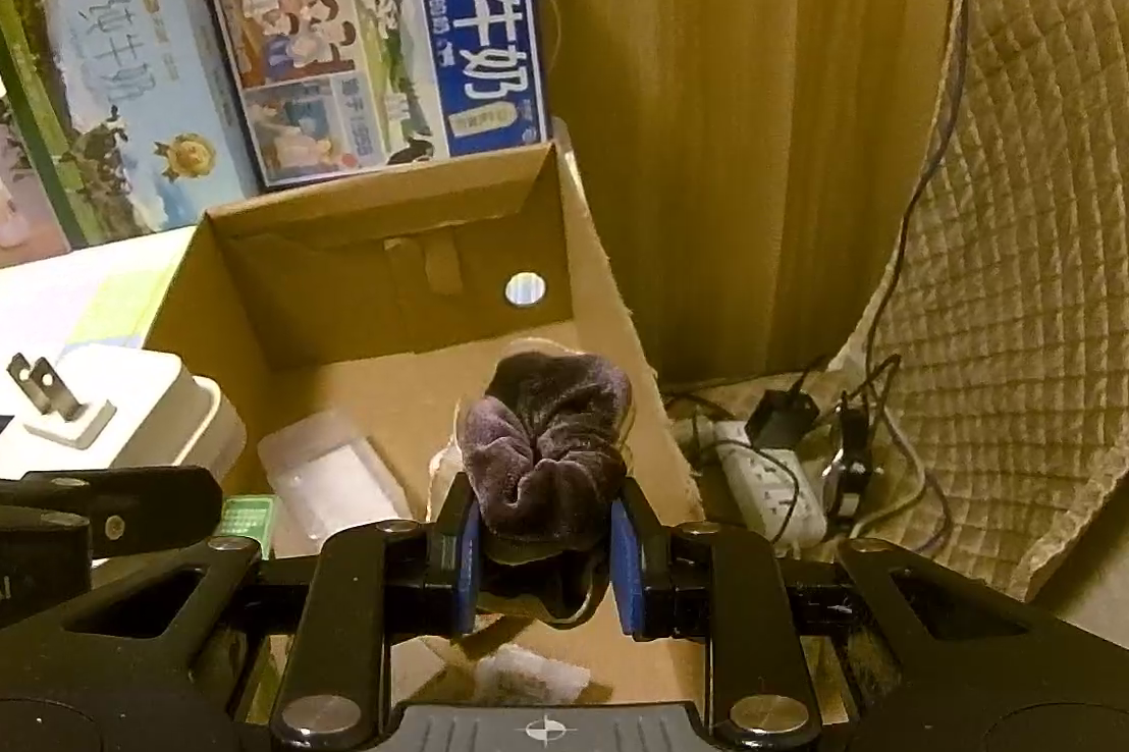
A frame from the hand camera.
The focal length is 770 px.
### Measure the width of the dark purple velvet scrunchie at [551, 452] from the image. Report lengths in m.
0.03 metres

